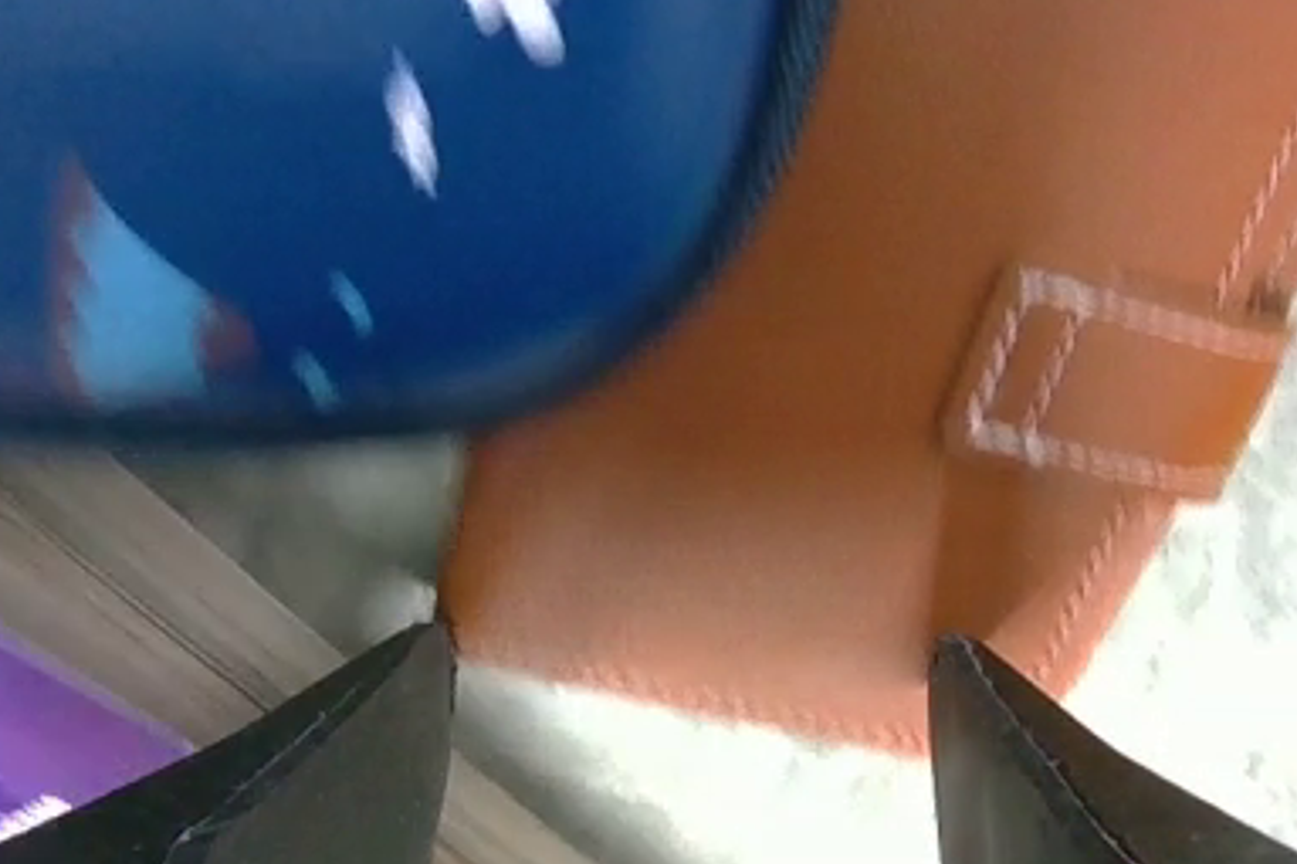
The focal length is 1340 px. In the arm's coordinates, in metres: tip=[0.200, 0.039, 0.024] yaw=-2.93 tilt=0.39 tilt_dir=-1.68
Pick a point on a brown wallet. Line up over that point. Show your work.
Brown wallet: pixel (1132, 28)
Going straight down, the gripper lands at: (687, 661)
Offset right in the picture ≈ 0.042 m
Offset up in the picture ≈ 0.067 m
Picture right, in the arm's axes = (cos(yaw), sin(yaw)) = (cos(-2.93), sin(-2.93)) = (-0.978, -0.210)
Picture up, in the arm's axes = (-sin(yaw), cos(yaw)) = (0.210, -0.978)
Move = offset right × picture right + offset up × picture up = 0.042 × (-0.978, -0.210) + 0.067 × (0.210, -0.978) = (-0.027, -0.074) m
Target = tip + move = (0.200, 0.039) + (-0.027, -0.074) = (0.173, -0.035) m
Length of the move = √((-0.027)² + (-0.074)²) = 0.079 m
Lined up before the move (within 0.02 m)? 0.079 ≥ 0.02, so no
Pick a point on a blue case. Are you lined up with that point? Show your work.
Blue case: pixel (123, 62)
Going straight down, the gripper lands at: (687, 661)
Offset right in the picture ≈ -0.039 m
Offset up in the picture ≈ 0.071 m
Picture right, in the arm's axes = (cos(yaw), sin(yaw)) = (cos(-2.93), sin(-2.93)) = (-0.978, -0.210)
Picture up, in the arm's axes = (-sin(yaw), cos(yaw)) = (0.210, -0.978)
Move = offset right × picture right + offset up × picture up = -0.039 × (-0.978, -0.210) + 0.071 × (0.210, -0.978) = (0.053, -0.061) m
Target = tip + move = (0.200, 0.039) + (0.053, -0.061) = (0.253, -0.022) m
Length of the move = √(0.053² + (-0.061)²) = 0.081 m
Lined up (within 0.02 m)? 0.081 ≥ 0.02, so no
